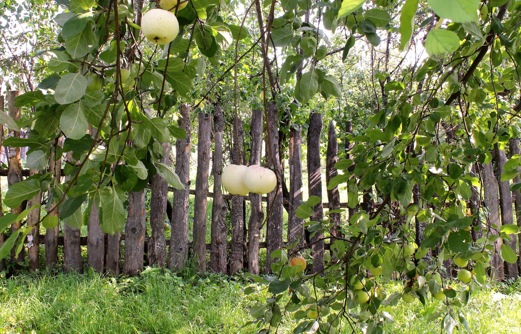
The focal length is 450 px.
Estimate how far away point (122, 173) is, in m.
0.965
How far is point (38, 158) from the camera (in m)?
0.988
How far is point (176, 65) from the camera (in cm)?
106.4
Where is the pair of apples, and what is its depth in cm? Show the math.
Location: (248, 179)
Edges: (221, 178), (276, 181)
Apparent size = sqrt((276 - 221)^2 + (181 - 178)^2) = 55 px
True size: about 12.7 cm
Distance = focal length * true size / apparent size = 450 * 12.7 / 55 = 103.9 cm
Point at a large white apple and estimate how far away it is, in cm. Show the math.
Location: (159, 26)
Edges: (142, 18), (176, 34)
Apparent size = sqrt((176 - 142)^2 + (34 - 18)^2) = 38 px
True size: about 7.6 cm
Distance = focal length * true size / apparent size = 450 * 7.6 / 38 = 90.0 cm
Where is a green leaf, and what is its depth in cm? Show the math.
Location: (112, 212)
Edges: (108, 187), (113, 234)
Apparent size = sqrt((113 - 108)^2 + (234 - 187)^2) = 47 px
True size: about 10.1 cm
Distance = focal length * true size / apparent size = 450 * 10.1 / 47 = 96.7 cm
